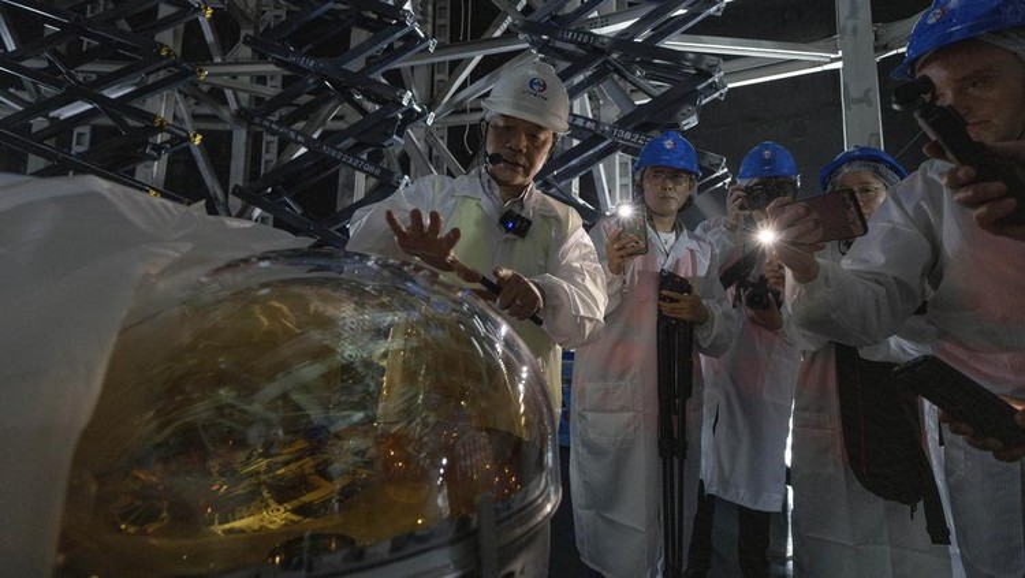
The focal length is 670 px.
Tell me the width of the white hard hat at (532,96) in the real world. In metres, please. 0.21m
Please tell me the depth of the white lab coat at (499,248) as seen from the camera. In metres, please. 1.82m
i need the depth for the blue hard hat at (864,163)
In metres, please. 2.19m
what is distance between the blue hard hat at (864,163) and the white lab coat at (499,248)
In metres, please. 1.29m
